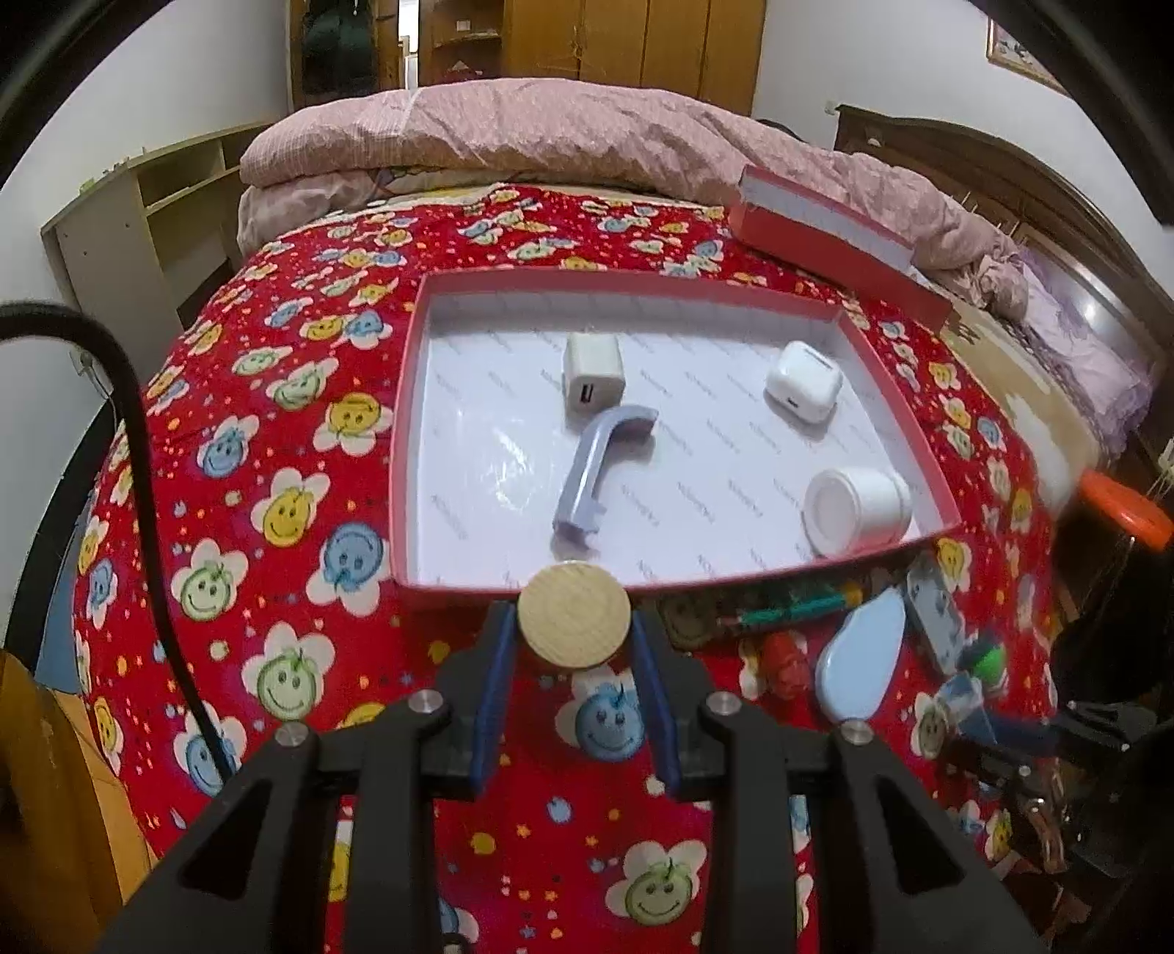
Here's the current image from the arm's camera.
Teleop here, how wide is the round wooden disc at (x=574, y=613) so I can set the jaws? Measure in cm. Something like 3.1 centimeters.
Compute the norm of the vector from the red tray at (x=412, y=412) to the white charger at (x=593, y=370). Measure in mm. Around 81 millimeters.
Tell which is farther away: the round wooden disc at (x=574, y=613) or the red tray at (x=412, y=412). The red tray is further away.
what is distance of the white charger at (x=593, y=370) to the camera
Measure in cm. 19.2 centimeters, roughly.
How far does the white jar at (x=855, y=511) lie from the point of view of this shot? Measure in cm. Roughly 16.0 centimeters.
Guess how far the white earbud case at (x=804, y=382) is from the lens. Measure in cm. Looks like 21.9 centimeters.
